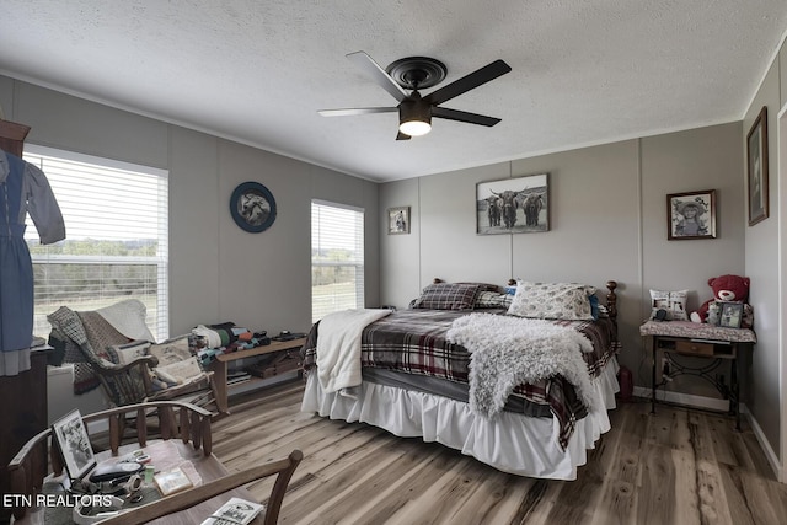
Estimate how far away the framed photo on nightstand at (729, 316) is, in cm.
296.3
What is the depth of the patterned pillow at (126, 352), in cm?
269.3
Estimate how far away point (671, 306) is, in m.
3.412
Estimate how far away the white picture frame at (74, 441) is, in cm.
140.9
